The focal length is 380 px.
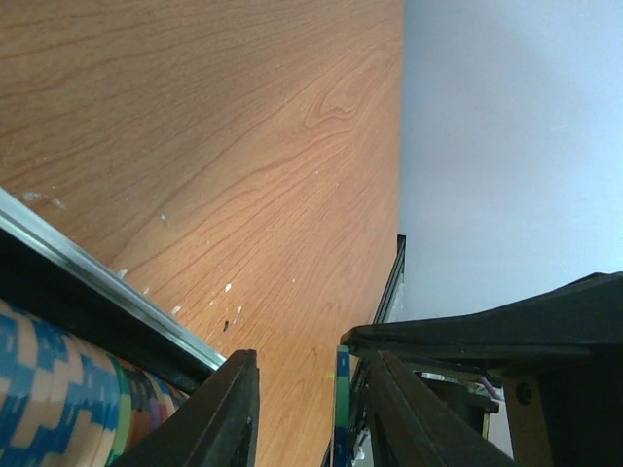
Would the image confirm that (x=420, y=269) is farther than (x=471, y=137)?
Yes

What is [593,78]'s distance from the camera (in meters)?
0.475

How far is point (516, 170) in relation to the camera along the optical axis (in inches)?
22.20

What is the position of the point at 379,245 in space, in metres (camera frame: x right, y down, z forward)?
(0.092, 0.014, 0.496)

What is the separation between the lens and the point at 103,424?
0.218 feet

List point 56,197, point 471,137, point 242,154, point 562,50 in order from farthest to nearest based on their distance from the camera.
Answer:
point 471,137 → point 562,50 → point 242,154 → point 56,197

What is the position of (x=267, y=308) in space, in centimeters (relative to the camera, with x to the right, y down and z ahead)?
(-2.3, 4.2, 21.7)

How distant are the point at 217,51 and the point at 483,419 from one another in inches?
16.18

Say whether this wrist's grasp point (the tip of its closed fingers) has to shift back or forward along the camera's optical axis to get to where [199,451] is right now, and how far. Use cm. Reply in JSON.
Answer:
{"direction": "back", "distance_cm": 4.3}

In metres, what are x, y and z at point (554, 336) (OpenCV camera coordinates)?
(0.062, 0.025, 0.094)

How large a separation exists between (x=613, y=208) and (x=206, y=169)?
616 millimetres

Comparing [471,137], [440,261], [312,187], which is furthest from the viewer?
[440,261]

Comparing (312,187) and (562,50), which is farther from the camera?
(562,50)

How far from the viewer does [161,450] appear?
52 mm

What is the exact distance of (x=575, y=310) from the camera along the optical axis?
0.096 metres

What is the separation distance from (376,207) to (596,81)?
327 millimetres

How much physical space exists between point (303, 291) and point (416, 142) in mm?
412

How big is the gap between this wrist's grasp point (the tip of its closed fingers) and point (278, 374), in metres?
0.162

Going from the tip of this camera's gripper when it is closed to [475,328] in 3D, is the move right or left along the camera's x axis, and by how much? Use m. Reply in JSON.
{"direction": "right", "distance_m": 0.042}

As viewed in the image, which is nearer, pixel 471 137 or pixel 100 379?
pixel 100 379

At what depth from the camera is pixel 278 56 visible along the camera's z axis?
0.635 ft

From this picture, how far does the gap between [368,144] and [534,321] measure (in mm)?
303

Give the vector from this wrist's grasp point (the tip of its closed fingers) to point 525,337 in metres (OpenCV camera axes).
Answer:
(0.054, -0.009, 0.001)

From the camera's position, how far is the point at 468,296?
2.332ft

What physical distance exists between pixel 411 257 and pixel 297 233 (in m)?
0.508

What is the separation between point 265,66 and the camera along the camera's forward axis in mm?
183

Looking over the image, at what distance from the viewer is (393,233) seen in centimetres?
59.3
